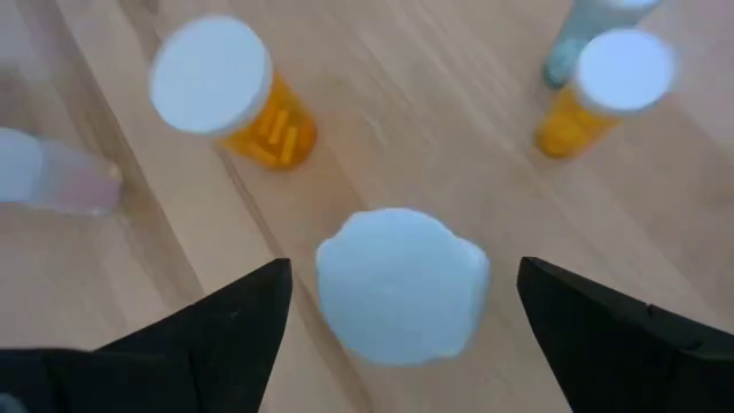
If this photo were mirrored side-to-side, on which side of centre would the white-capped blue-banded bottle at pixel [598, 16] be: right or left?
left

If a grasp were aimed at the exact centre of this view, on which side of the white-capped white labelled bottle at pixel [57, 178] would the gripper close, left or right?
right

Camera's view: is leftward or rightward the way to push the white-capped white labelled bottle at pixel [57, 178] so it ends up touching the white-capped blue-banded bottle at pixel [598, 16]?
rightward

